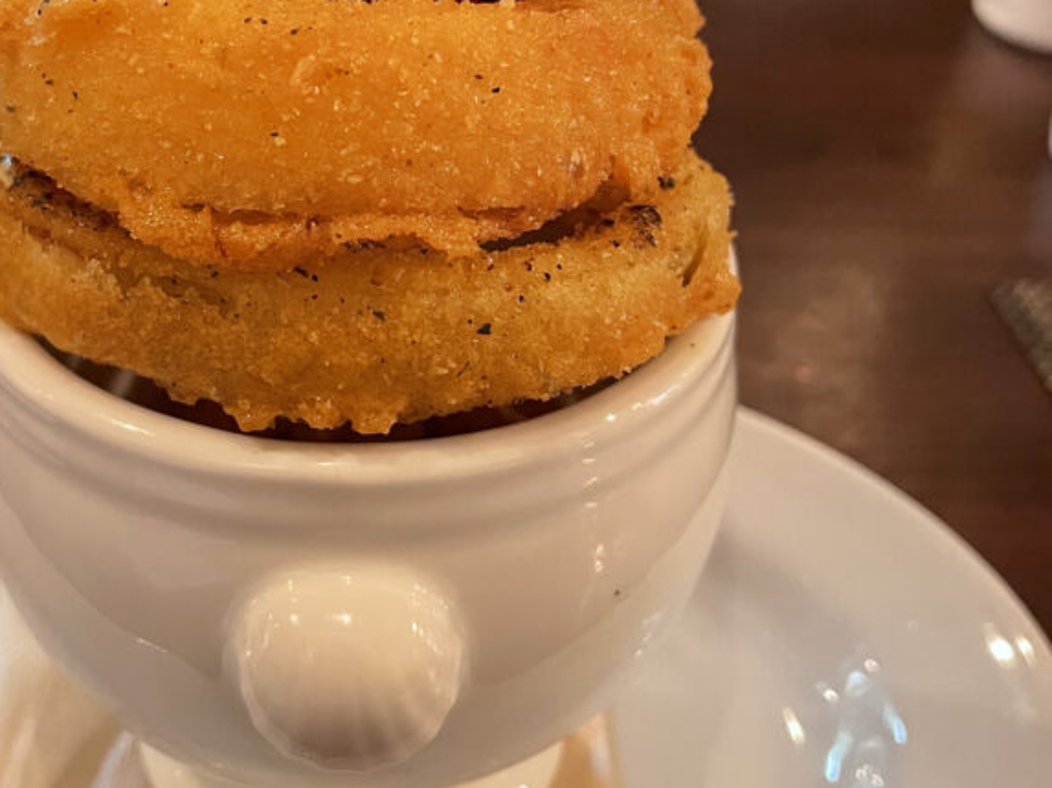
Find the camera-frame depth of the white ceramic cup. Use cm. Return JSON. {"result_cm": 25.5}
